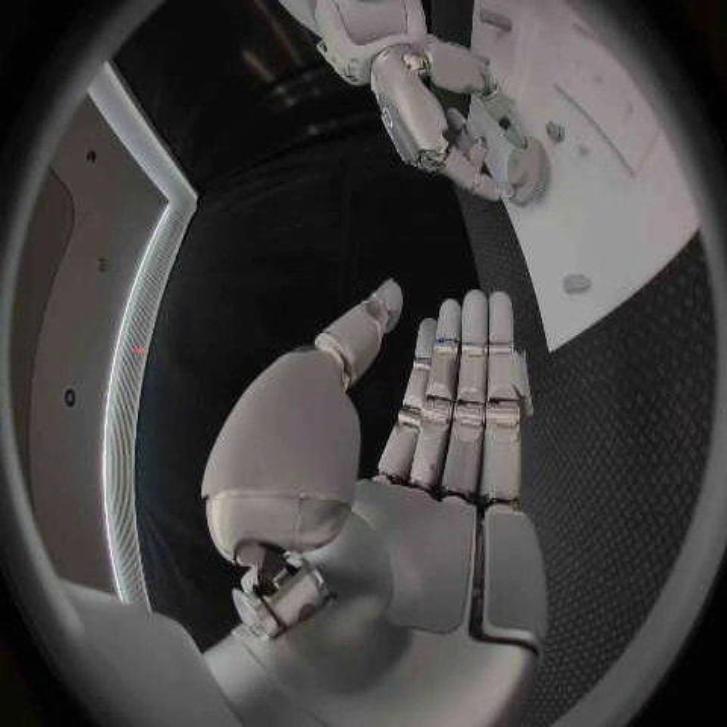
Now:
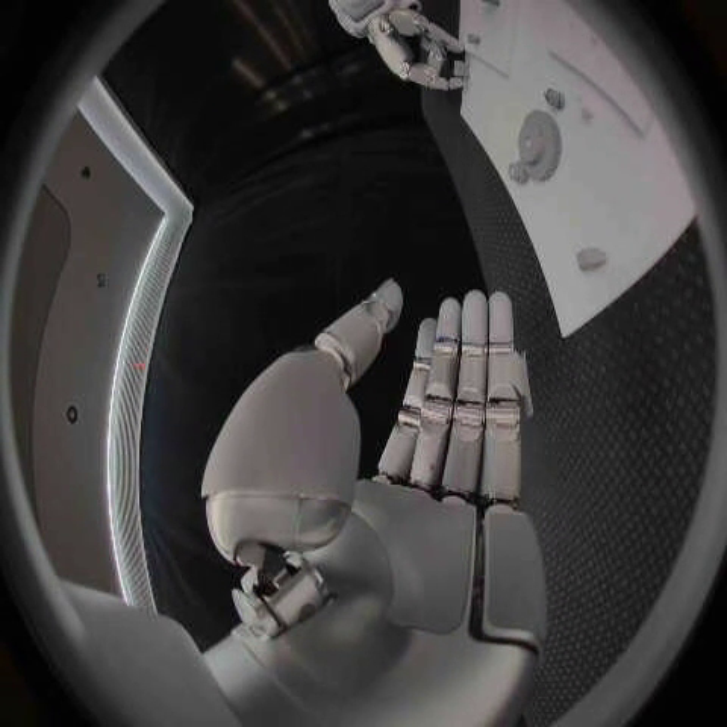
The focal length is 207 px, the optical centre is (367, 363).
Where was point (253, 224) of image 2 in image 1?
[256, 219]
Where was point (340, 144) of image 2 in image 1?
[345, 143]
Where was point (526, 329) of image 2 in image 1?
[517, 338]
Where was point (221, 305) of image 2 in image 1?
[223, 297]
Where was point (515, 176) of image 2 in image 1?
[512, 197]
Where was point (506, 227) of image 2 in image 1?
[503, 241]
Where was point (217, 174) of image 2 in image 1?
[221, 166]
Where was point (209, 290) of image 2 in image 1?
[211, 281]
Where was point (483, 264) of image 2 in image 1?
[481, 273]
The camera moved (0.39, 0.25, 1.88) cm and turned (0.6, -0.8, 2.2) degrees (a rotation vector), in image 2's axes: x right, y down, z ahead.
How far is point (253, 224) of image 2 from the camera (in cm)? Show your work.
Same point in image 1: (256, 219)
Lens distortion: too large to triangulate
Estimated depth ~ 96.5 cm
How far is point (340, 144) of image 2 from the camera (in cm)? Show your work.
Same point in image 1: (345, 143)
Lens distortion: too large to triangulate
Estimated depth ~ 91.0 cm
